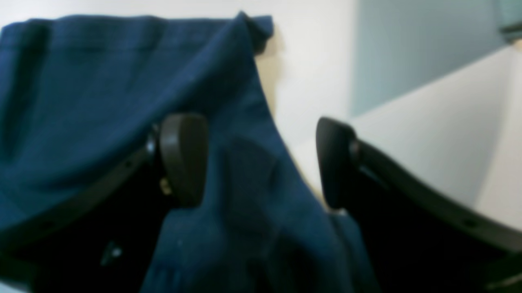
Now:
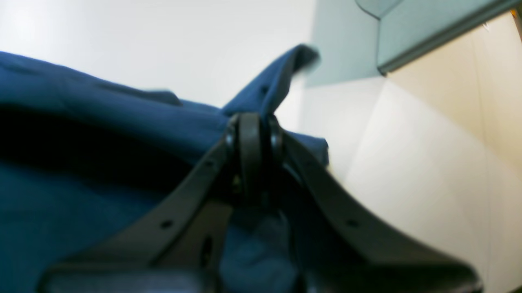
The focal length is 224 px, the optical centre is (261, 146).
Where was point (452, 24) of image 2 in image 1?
out of view
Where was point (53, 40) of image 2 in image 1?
out of view
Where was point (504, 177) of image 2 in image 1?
out of view
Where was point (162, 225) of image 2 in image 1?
on the gripper
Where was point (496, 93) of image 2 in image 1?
out of view
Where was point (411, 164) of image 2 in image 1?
out of view
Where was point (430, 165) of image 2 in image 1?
out of view
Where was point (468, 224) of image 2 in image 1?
out of view
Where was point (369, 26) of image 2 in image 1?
out of view
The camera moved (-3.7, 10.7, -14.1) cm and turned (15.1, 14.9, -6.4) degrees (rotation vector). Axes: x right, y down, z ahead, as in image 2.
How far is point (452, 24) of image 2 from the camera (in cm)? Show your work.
Match in image 1: out of view, so can't triangulate
Depth ≈ 26.0 cm
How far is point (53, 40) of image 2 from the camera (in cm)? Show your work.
Match in image 1: out of view, so can't triangulate
Depth ≈ 20.0 cm
